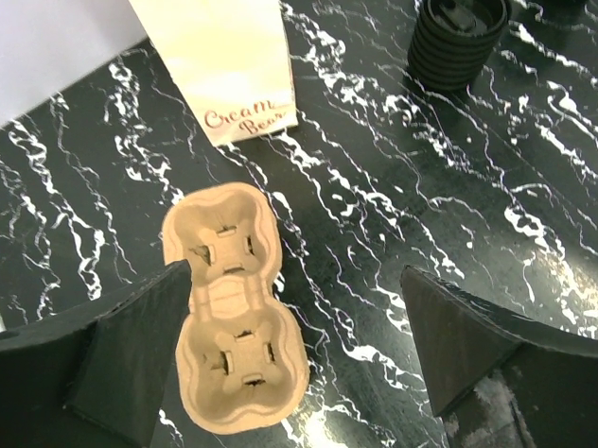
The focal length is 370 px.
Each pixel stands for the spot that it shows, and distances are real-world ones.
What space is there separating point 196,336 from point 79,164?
0.309m

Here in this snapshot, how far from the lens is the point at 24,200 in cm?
47.5

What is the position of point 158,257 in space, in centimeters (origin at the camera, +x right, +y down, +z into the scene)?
(-16.2, 3.9, 42.5)

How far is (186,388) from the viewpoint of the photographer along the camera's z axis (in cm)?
30.1

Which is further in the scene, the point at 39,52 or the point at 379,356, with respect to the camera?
the point at 39,52

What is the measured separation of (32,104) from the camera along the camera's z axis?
20.49 inches

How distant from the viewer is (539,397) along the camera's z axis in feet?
0.217

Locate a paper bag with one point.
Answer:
[223,62]

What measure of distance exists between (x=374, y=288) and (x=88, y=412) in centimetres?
33.1

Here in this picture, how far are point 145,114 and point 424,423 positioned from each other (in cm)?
48.9

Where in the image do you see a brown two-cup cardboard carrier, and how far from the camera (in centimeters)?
(234, 309), 31.8 centimeters

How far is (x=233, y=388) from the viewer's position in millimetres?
334

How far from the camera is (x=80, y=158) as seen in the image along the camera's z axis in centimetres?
48.5

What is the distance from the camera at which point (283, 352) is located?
1.005 ft

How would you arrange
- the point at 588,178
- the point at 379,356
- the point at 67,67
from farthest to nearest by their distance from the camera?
the point at 67,67, the point at 588,178, the point at 379,356

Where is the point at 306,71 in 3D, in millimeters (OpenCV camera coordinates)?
(9, -200, 484)

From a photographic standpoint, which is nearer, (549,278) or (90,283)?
(549,278)

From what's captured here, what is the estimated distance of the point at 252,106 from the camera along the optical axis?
0.403 m

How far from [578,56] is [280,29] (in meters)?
0.375
